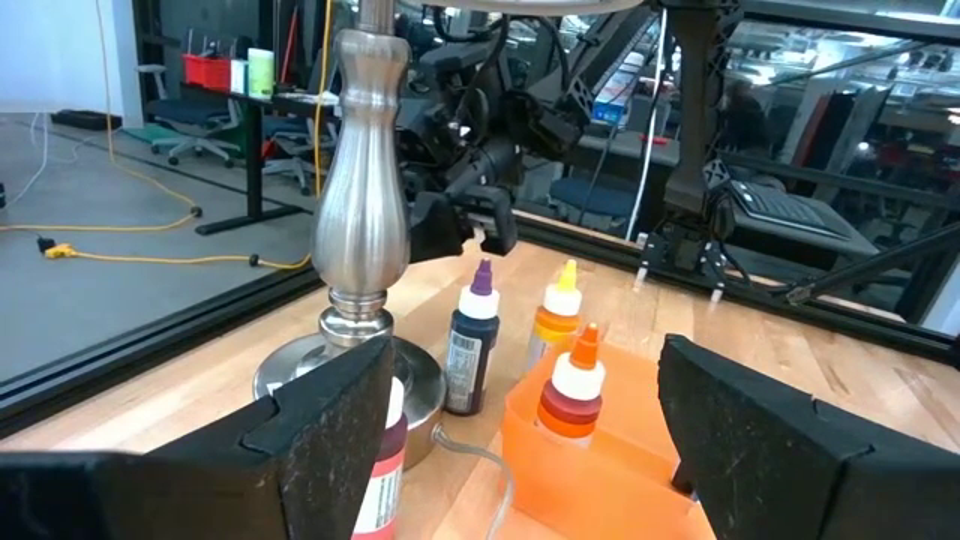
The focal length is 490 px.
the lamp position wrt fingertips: 8 cm left, then 2 cm up, then 18 cm forward
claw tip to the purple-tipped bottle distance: 23 cm
